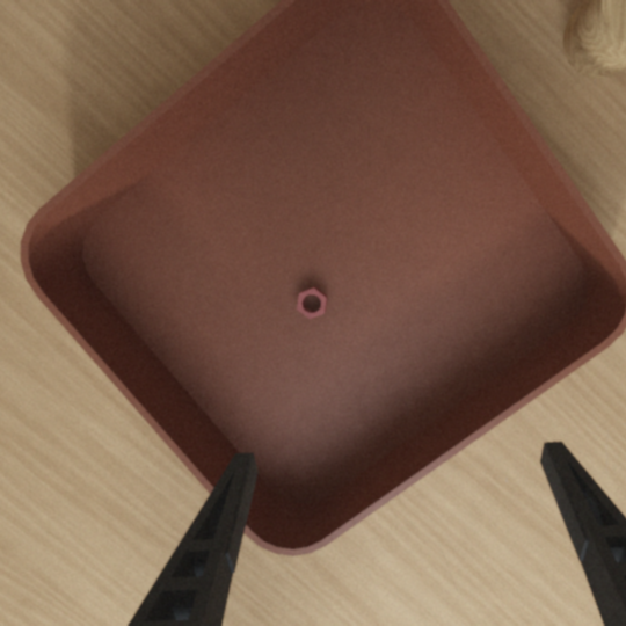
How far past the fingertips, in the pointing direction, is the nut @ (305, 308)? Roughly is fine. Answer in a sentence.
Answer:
Depth-wise, along the approach, the nut @ (305, 308) lies in front of the fingers by 12 cm.
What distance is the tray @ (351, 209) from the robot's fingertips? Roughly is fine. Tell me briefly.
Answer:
Straight-line range from the fingertips to the tray @ (351, 209): 14 cm.
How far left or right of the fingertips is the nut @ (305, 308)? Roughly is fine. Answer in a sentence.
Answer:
The lateral shift required before the jaws line up with the nut @ (305, 308) is 4 cm left.
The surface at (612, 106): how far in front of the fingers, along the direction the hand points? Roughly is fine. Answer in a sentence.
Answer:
The fingertips would draw even with the surface at (612, 106) after a forward move of 16 cm.
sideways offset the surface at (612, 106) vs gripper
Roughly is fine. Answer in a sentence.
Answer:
Relative to the jaws, the side-to-side position of the surface at (612, 106) is 11 cm right.
